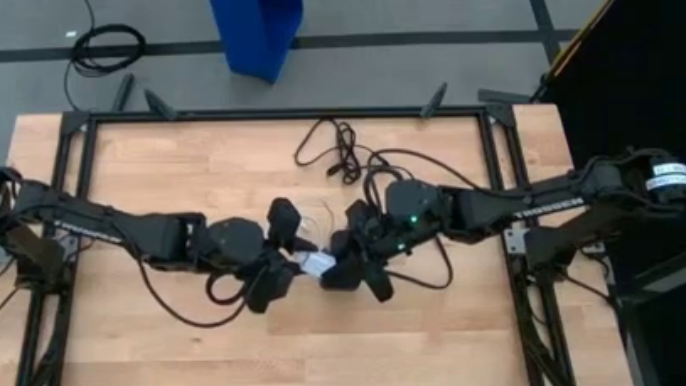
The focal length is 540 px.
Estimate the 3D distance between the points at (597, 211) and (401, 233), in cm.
29.0
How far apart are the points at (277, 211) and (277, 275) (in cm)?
10.0
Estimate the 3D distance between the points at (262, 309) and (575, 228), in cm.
51.1
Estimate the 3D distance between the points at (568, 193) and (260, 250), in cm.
43.2
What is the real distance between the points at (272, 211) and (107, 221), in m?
0.243
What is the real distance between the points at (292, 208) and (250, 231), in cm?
10.6
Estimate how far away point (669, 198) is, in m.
0.675
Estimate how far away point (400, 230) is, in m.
0.828
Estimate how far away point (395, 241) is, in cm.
83.2
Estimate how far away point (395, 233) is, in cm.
82.5
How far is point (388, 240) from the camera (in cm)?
83.3
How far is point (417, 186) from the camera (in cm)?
76.7
